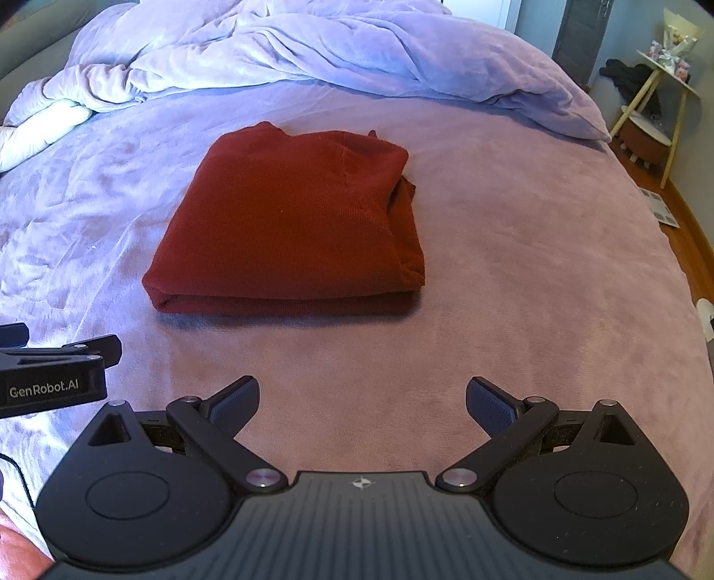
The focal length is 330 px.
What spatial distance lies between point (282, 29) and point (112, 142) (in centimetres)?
41.7

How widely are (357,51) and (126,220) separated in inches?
18.84

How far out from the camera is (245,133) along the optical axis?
0.36 metres

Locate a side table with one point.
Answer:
(678,134)

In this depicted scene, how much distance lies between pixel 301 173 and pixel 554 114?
451mm

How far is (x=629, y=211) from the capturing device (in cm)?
36.0

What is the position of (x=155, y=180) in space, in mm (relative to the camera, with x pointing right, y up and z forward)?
(-297, 174, 388)

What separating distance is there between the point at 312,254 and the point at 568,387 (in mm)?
230

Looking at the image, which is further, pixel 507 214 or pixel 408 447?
pixel 507 214

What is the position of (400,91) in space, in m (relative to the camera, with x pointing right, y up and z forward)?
(0.066, 0.371, 0.499)

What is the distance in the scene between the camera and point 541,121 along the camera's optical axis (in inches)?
17.89

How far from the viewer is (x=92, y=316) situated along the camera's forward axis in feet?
0.85

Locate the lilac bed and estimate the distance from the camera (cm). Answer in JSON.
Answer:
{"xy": [513, 321], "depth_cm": 26.5}

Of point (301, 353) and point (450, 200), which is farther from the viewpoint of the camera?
point (450, 200)

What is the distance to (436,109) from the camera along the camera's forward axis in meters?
0.47

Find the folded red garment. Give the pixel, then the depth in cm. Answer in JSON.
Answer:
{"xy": [290, 228], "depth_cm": 25.9}

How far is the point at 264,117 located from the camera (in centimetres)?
46.3

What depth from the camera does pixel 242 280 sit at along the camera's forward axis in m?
0.24

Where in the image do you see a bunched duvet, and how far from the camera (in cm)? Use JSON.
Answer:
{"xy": [313, 49], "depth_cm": 50.7}

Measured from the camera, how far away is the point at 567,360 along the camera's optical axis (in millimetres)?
239

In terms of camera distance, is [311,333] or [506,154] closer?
[311,333]
